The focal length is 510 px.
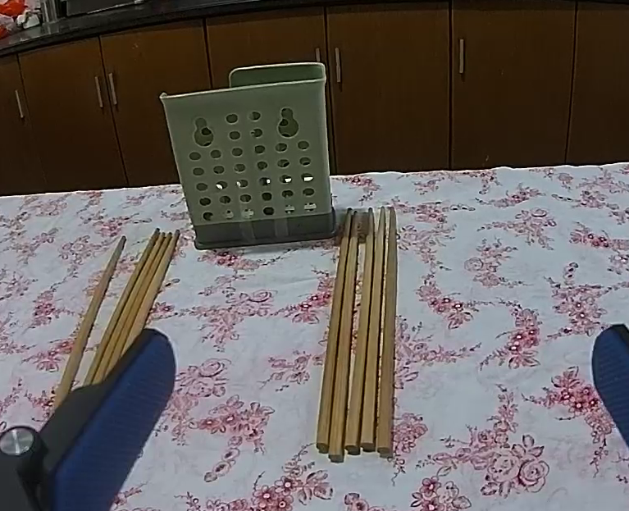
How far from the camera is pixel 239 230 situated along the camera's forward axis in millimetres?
438

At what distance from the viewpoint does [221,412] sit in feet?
0.942

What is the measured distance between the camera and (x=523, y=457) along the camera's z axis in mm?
233

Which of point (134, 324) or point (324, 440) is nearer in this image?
point (324, 440)

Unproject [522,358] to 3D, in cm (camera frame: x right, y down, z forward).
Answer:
(12.7, 6.7, 29.1)

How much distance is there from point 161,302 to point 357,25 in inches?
48.74

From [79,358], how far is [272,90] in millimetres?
244

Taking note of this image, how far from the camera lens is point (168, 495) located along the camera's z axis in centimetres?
23.9

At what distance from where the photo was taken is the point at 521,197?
0.471 metres

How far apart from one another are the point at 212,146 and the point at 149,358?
0.302m

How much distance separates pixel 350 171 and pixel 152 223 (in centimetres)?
119.8

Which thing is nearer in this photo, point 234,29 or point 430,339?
point 430,339

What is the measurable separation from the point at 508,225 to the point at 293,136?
0.681 feet

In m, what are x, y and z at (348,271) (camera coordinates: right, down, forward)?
(0.026, 0.013, 0.387)

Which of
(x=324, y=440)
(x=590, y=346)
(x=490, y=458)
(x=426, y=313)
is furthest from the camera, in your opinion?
(x=426, y=313)

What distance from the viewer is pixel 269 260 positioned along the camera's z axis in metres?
0.423

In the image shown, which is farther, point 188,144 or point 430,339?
point 188,144

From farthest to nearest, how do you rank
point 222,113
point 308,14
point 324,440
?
point 308,14 > point 222,113 > point 324,440

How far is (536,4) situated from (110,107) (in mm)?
1423

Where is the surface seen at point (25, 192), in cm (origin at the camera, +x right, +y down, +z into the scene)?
(-117.4, -21.3, 177.7)

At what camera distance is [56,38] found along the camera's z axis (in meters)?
1.444

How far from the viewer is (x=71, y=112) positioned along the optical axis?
5.181 ft

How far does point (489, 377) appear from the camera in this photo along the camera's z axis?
0.284 meters
